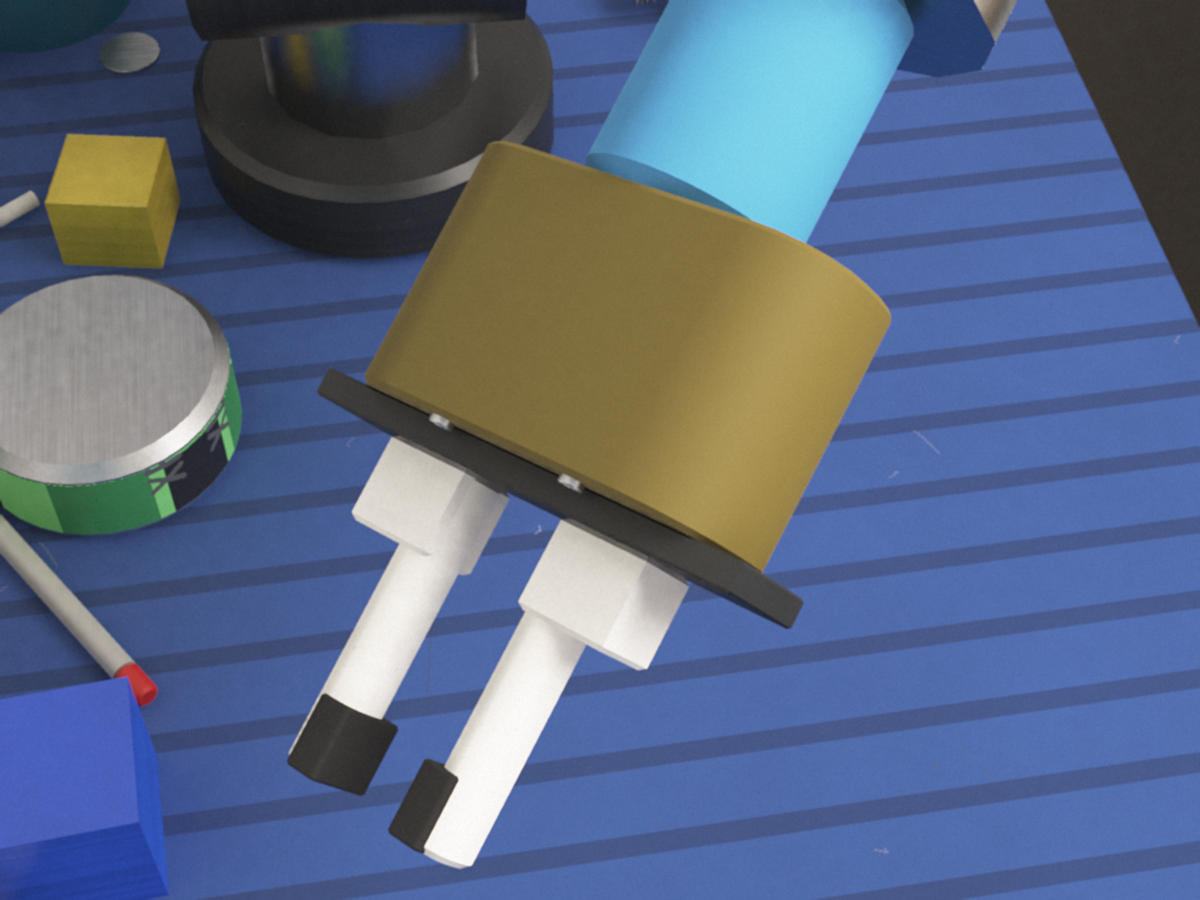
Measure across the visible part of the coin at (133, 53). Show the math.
Real size ≈ 2.3 cm
Edge pixels: (99, 53), (159, 53)
Size in the image = 159 − 99 = 60 px
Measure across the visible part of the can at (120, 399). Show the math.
Real size ≈ 8.5 cm
Edge pixels: (120, 532), (121, 276)
Size in the image = √((121 − 120)² + (532 − 276)²) = 256 px
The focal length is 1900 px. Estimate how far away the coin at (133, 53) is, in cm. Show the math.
Depth = focal length × real size / size in the image = 1900 × 2.3 / 60 = 72.8 cm
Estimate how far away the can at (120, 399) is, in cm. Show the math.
Depth = focal length × real size / size in the image = 1900 × 8.5 / 256 = 63.1 cm
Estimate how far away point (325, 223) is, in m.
0.649
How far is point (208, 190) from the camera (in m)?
0.687
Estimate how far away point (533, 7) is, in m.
0.750
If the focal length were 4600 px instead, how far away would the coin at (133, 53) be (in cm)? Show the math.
Depth = focal length × real size / size in the image = 4600 × 2.3 / 60 = 176.3 cm
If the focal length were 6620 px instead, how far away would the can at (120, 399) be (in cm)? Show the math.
Depth = focal length × real size / size in the image = 6620 × 8.5 / 256 = 219.8 cm
